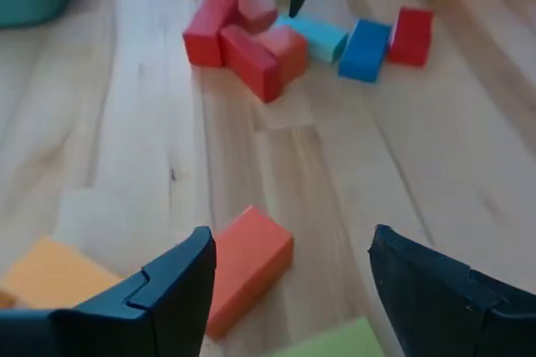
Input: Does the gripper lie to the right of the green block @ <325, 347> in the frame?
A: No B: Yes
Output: A: No
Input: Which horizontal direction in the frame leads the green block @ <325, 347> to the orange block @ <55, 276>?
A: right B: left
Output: B: left
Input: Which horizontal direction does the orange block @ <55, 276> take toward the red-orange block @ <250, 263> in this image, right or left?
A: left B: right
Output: B: right
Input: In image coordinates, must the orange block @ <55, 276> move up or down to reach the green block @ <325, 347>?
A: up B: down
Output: B: down
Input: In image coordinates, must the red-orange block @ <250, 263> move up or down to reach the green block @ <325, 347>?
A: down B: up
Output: A: down
